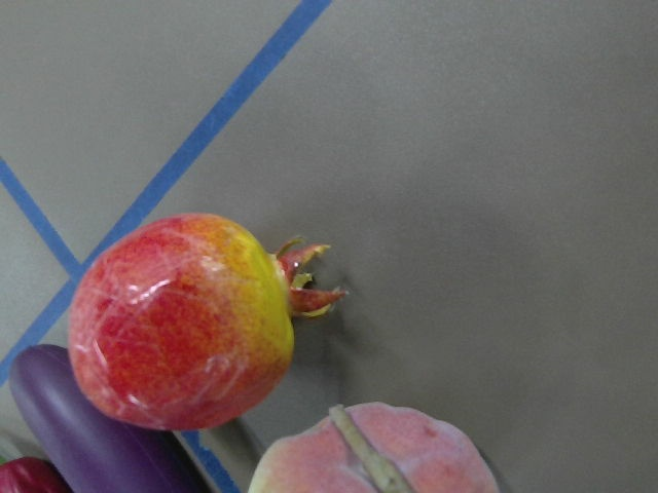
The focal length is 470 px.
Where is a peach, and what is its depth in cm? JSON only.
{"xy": [371, 447], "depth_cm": 14.5}
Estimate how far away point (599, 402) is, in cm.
16.7
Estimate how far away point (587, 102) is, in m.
0.160
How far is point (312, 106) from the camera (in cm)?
19.3
